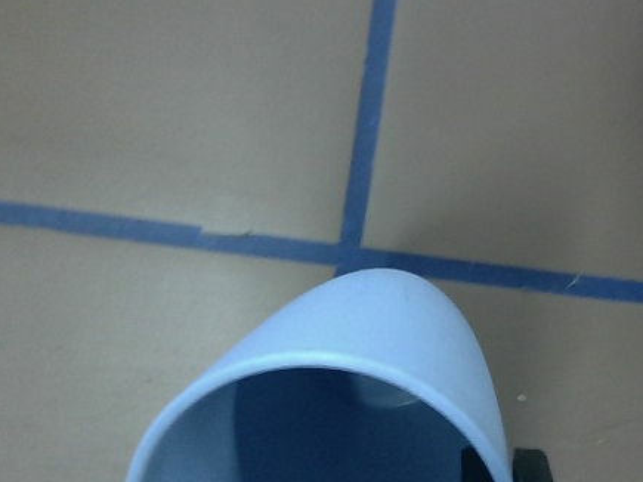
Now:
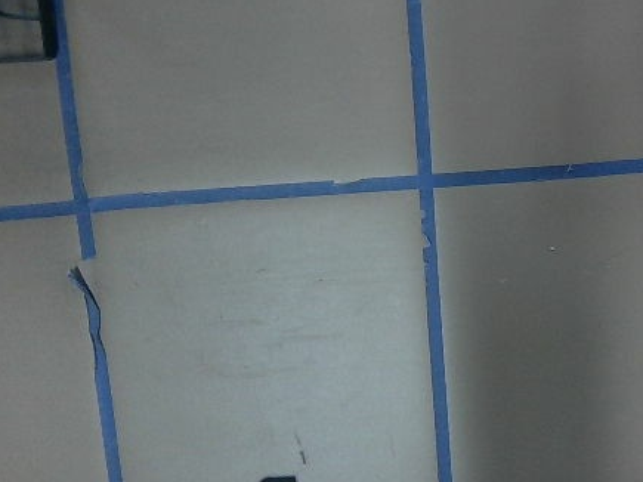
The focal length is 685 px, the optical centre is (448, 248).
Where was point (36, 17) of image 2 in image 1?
out of view
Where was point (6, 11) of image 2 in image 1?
out of view
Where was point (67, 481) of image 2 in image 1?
out of view
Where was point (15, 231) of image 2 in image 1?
out of view
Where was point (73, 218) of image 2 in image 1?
out of view
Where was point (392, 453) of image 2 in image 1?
out of view
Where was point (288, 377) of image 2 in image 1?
out of view
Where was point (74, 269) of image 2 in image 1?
out of view
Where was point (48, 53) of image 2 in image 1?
out of view
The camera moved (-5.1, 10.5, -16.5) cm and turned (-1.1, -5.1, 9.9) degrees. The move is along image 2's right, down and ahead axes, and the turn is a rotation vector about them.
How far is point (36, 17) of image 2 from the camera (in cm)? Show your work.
Match in image 1: out of view, so can't triangulate
Estimated depth ≈ 45.7 cm
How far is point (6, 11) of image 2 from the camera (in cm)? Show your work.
Match in image 1: out of view, so can't triangulate
Estimated depth ≈ 45.7 cm
